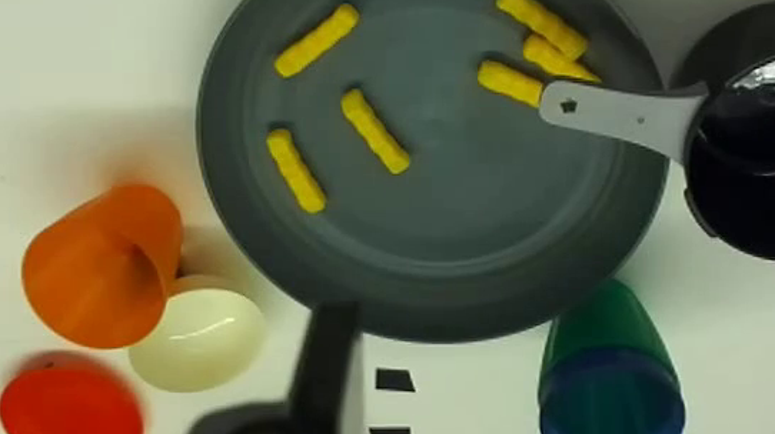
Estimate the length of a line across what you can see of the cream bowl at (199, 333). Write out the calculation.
True size ≈ 7.5 cm
Edge pixels: (160, 388), (243, 294)
Apparent size = sqrt((243 - 160)^2 + (388 - 294)^2) = 125 px
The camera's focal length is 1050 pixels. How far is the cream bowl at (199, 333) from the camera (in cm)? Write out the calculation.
Distance from the camera = focal length * true size / apparent size = 1050 * 7.5 / 125 = 63.0 cm
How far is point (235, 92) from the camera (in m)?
0.557
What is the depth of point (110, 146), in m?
0.602
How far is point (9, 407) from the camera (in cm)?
69.6
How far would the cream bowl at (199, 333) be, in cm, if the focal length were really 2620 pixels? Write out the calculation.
Distance from the camera = focal length * true size / apparent size = 2620 * 7.5 / 125 = 157.2 cm
